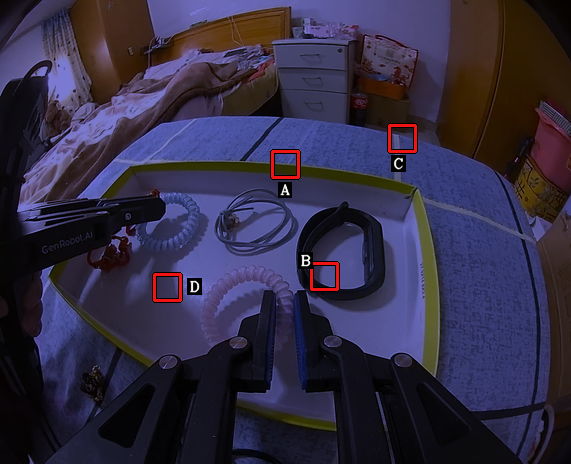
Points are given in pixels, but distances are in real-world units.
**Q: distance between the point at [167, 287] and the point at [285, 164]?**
12.3cm

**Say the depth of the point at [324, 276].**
13.8cm

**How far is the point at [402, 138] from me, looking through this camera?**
23.9cm

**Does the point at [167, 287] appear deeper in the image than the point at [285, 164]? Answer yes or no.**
No

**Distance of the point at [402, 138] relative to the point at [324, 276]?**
21.4cm

